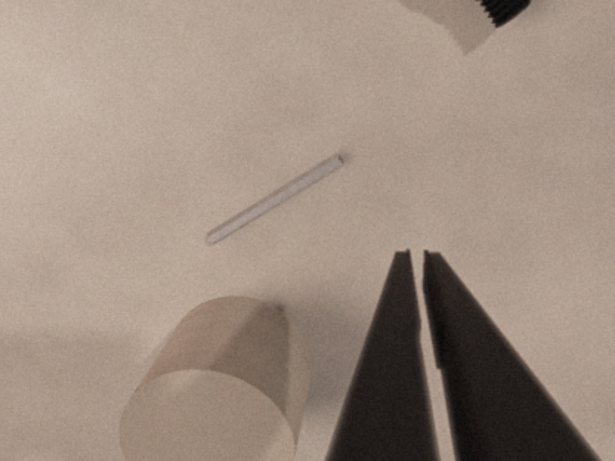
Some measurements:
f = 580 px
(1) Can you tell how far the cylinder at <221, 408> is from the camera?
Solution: ~17.2 centimeters
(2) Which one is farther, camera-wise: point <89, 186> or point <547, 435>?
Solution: point <89, 186>
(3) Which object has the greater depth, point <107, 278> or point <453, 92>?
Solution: point <107, 278>
